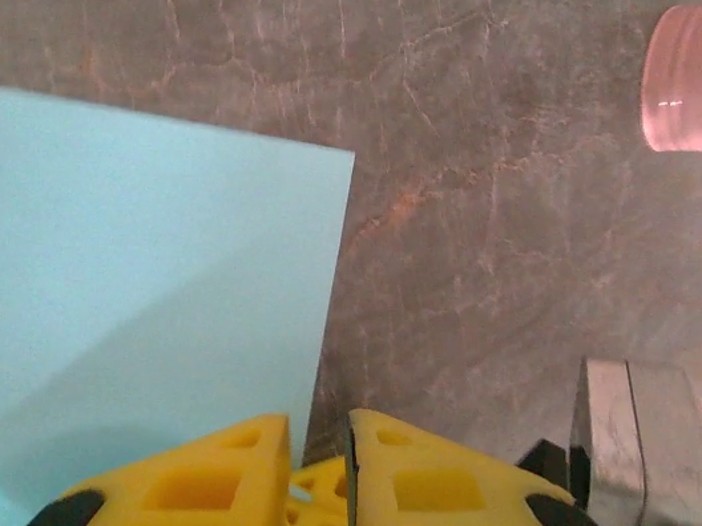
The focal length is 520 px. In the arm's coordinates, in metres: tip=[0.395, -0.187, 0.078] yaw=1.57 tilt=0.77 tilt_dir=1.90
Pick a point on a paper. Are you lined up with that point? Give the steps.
Paper: at (161, 263)
Spot straight below the gripper: (159, 337)
Offset right in the picture ≈ 0.002 m
Offset up in the picture ≈ 0.021 m
Picture right, in the arm's axes = (cos(yaw), sin(yaw)) = (cos(1.57), sin(1.57)) = (0.001, 1.000)
Picture up, in the arm's axes = (-sin(yaw), cos(yaw)) = (-1.000, 0.001)
Move = offset right × picture right + offset up × picture up = 0.002 × (0.001, 1.000) + 0.021 × (-1.000, 0.001) = (-0.021, 0.002) m
Target = tip + move = (0.395, -0.187) + (-0.021, 0.002) = (0.374, -0.185) m
Length of the move = √((-0.021)² + 0.002²) = 0.021 m
Lined up (within 0.02 m)? 0.021 ≥ 0.02, so no
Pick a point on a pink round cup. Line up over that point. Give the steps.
Pink round cup: at (693, 88)
Spot straight below the gripper: (159, 337)
Offset right in the picture ≈ 0.315 m
Offset up in the picture ≈ 0.073 m
Picture right, in the arm's axes = (cos(yaw), sin(yaw)) = (cos(1.57), sin(1.57)) = (0.001, 1.000)
Picture up, in the arm's axes = (-sin(yaw), cos(yaw)) = (-1.000, 0.001)
Move = offset right × picture right + offset up × picture up = 0.315 × (0.001, 1.000) + 0.073 × (-1.000, 0.001) = (-0.073, 0.315) m
Target = tip + move = (0.395, -0.187) + (-0.073, 0.315) = (0.322, 0.128) m
Length of the move = √((-0.073)² + 0.315²) = 0.323 m
Already lined up (within 0.02 m)? 0.323 ≥ 0.02, so no
